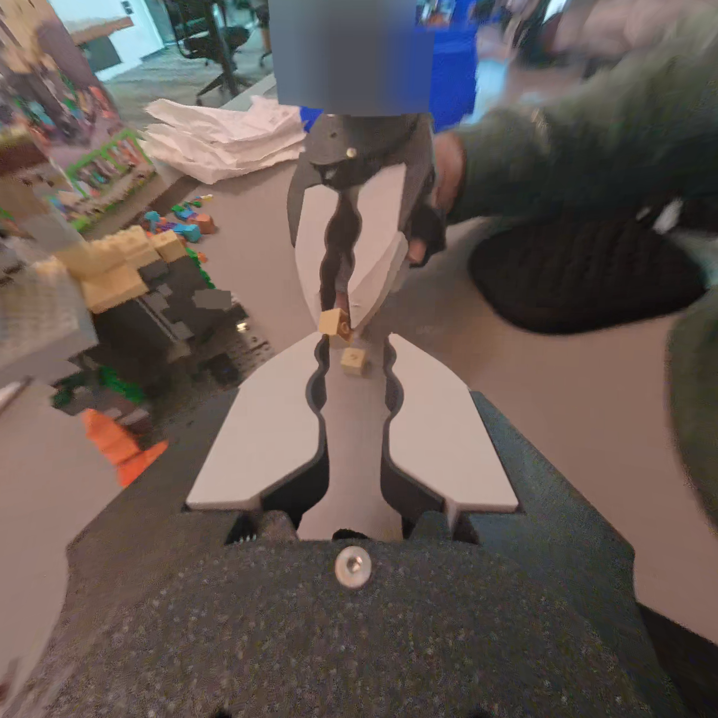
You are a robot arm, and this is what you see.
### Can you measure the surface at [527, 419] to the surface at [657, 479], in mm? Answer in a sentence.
The surface at [657, 479] lies at a distance from the surface at [527, 419] of about 75 millimetres.

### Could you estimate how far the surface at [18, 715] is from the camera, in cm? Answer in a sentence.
Seen from the camera, the surface at [18, 715] lies at a depth of 3.8 centimetres.

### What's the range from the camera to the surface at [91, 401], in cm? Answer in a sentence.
The range from the camera to the surface at [91, 401] is 16.3 centimetres.

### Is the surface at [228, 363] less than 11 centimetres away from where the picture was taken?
No.

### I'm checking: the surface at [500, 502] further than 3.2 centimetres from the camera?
Yes.

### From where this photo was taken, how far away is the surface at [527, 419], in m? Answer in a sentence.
From where the picture was taken, the surface at [527, 419] is about 0.208 metres away.

